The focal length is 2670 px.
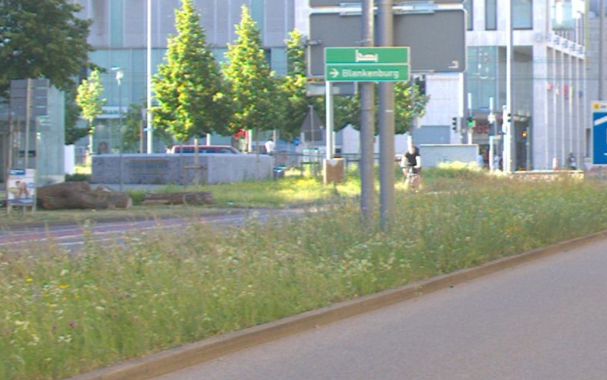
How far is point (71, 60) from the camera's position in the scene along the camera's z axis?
224ft

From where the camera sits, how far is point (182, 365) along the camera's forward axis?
56.0ft

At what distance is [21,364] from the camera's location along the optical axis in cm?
1507

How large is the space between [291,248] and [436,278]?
152cm

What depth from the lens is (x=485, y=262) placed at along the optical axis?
3024 cm

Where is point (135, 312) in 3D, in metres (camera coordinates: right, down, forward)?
(-1.11, 0.80, 17.60)

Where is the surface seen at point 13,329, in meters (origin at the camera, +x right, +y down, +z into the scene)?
(-1.73, 0.83, 16.08)

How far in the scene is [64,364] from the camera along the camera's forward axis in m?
15.6

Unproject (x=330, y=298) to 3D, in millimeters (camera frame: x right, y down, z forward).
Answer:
(225, 907, 22536)

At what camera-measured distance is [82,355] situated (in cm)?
1573

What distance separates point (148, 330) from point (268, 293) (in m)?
3.67

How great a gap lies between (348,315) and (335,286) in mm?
1273

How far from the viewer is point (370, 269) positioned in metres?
25.1

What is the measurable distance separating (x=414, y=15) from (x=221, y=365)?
53.1 ft

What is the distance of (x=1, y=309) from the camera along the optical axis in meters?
16.7

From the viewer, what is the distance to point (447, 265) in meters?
27.9
